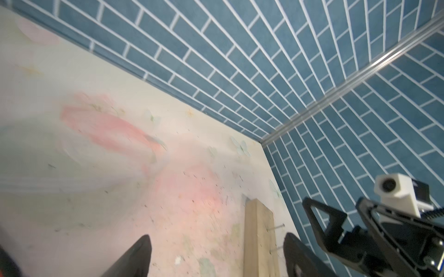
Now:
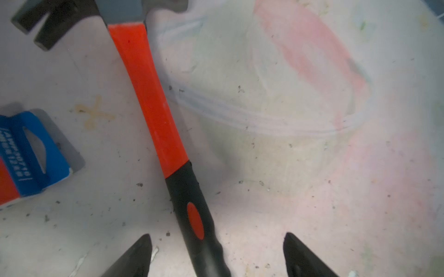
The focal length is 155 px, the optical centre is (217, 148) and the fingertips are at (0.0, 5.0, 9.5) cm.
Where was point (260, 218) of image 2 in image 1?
[83, 250]
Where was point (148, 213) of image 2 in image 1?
out of view
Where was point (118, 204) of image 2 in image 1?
out of view
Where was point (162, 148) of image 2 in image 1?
out of view
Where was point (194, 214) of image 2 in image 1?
out of view
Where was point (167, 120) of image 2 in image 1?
out of view
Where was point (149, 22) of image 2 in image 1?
out of view
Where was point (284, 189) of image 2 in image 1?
[105, 222]
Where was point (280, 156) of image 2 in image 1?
[98, 201]
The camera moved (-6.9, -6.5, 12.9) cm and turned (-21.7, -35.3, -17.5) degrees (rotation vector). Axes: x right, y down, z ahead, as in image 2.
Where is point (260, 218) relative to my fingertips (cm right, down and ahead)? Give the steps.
In image 1: (83, 250)
Lens distortion: small
Corrected for the turn = (83, 250) rotated by (21.7, 35.3, 17.5) degrees = (199, 148)
Disparity in y = 148 − 218 = -70 px
Pixels from centre = 148 − 148 = 0 px
Depth = (focal length × move down − pixels from centre × move ahead) ÷ disparity = (155 × (-6.5) − 0 × 12.9) ÷ (-70) = (-1007.5 − 0) ÷ (-70) = -1007.5 ÷ (-70) = 14.4 cm
Right of the camera ≈ 4.1 cm
Down from the camera ≈ 6.1 cm
From the fingertips = (right, down, depth) − fingertips = (4.1, 6.1, 14.4) − (0.0, 5.0, 9.5) = (4.1, 1.1, 4.9) cm
Between the fingers? no
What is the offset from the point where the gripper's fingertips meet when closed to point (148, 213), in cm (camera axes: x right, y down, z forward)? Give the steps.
In image 1: out of view, so can't triangulate
Estimated depth ≈ 11.2 cm
Right of the camera ≈ -4.9 cm
Down from the camera ≈ 4.4 cm
From the fingertips = (right, down, depth) − fingertips = (-4.9, 4.4, 11.2) − (0.0, 5.0, 9.5) = (-4.9, -0.6, 1.7) cm
Between the fingers? no
